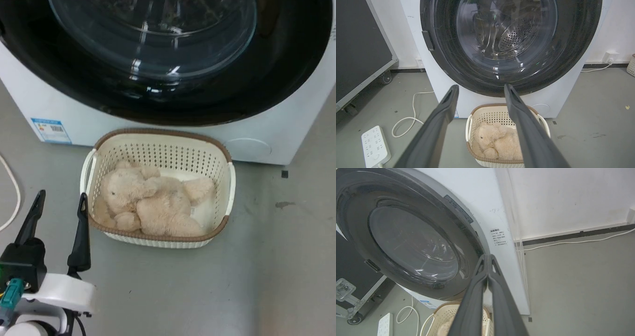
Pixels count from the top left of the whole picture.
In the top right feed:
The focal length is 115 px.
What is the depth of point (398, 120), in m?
0.693
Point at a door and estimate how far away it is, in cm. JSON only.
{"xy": [569, 46], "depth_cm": 33.4}
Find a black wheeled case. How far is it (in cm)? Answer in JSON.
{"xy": [359, 51], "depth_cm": 72.8}
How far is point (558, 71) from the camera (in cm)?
37.9
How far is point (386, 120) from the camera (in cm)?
69.8
